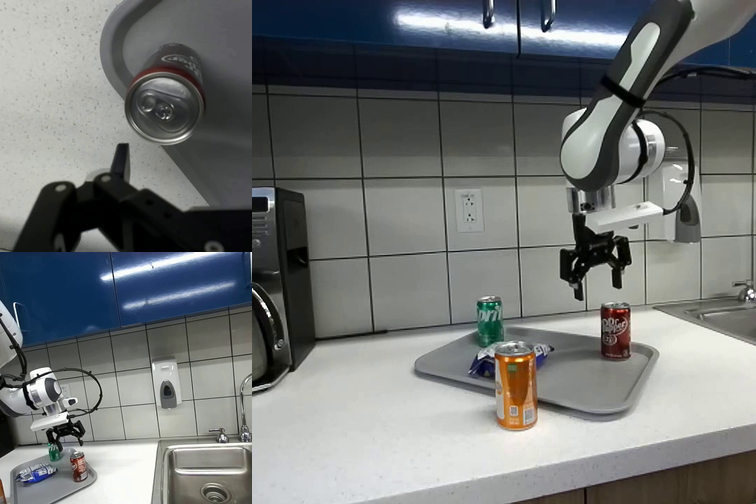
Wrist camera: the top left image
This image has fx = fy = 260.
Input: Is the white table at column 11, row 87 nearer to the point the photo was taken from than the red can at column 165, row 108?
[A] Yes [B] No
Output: B
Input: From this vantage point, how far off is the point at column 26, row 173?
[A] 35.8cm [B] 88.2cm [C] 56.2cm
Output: A
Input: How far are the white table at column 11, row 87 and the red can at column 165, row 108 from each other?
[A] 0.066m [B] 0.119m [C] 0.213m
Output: C
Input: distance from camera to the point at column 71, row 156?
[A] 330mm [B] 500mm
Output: A
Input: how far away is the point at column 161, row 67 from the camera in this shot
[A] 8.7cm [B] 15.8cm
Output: B
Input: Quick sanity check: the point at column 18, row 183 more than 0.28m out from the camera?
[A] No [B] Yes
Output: B
